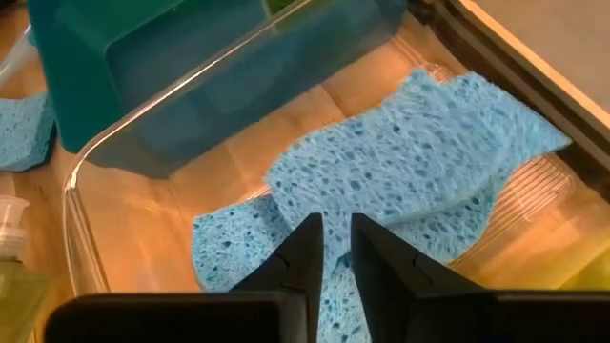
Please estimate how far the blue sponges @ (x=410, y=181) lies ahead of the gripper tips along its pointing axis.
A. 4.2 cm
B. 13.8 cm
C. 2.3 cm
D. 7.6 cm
A
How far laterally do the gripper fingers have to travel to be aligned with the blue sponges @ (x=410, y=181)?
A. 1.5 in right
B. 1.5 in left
A
